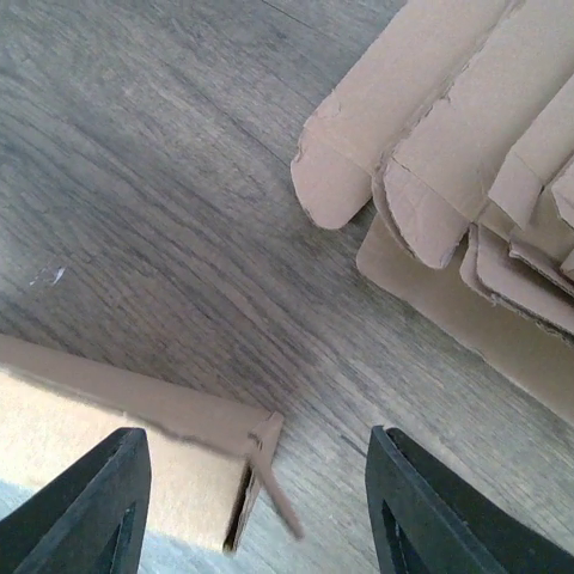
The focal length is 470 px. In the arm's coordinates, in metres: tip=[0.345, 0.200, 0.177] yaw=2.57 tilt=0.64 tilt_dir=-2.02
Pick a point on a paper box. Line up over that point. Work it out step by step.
Paper box: at (6, 407)
Going straight down, the gripper lands at: (283, 409)
Error right in the picture ≈ -0.079 m
Error up in the picture ≈ 0.006 m
Picture right, in the arm's axes = (cos(yaw), sin(yaw)) = (cos(2.57), sin(2.57)) = (-0.841, 0.541)
Picture up, in the arm's axes = (-sin(yaw), cos(yaw)) = (-0.541, -0.841)
Move = error right * picture right + error up * picture up = -0.079 * (-0.841, 0.541) + 0.006 * (-0.541, -0.841) = (0.063, -0.048) m
New position = tip + move = (0.345, 0.200) + (0.063, -0.048) = (0.408, 0.152) m
Length of the move = sqrt(0.063^2 + (-0.048)^2) = 0.079 m
Lined up before moving (within 0.02 m)? 0.079 >= 0.02, so no
